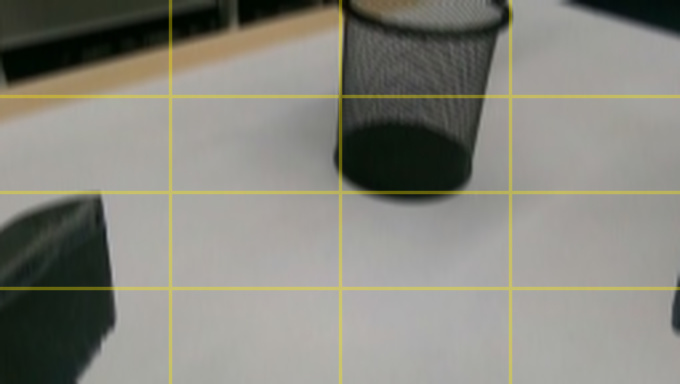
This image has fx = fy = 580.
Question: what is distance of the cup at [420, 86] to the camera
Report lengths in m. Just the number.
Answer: 0.283

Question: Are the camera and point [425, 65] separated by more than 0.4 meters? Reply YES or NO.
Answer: NO.

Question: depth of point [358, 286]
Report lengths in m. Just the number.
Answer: 0.266

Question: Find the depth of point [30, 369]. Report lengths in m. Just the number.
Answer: 0.065

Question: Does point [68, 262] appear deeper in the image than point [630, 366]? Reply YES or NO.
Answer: NO.

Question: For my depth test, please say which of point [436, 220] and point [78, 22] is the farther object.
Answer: point [78, 22]

